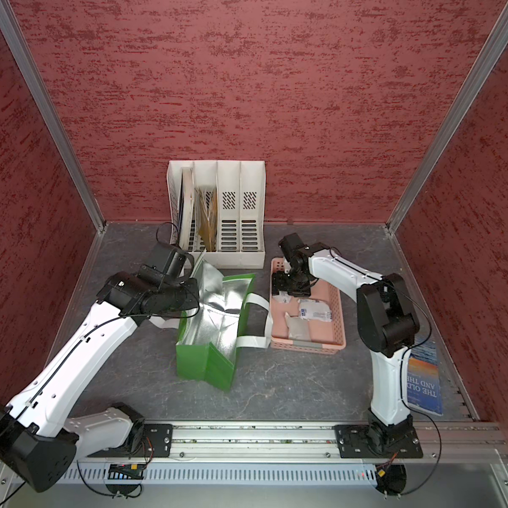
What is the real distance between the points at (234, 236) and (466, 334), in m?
0.794
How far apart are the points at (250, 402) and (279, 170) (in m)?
0.745
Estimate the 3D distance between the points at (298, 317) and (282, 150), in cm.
54.4
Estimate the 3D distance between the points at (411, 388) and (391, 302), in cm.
38.9
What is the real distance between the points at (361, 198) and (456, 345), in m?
0.576
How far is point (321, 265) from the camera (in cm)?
69.5
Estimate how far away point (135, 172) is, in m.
1.087
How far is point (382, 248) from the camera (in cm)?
119.2
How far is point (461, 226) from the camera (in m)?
0.908
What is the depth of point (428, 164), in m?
1.030
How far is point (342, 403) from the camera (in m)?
0.819
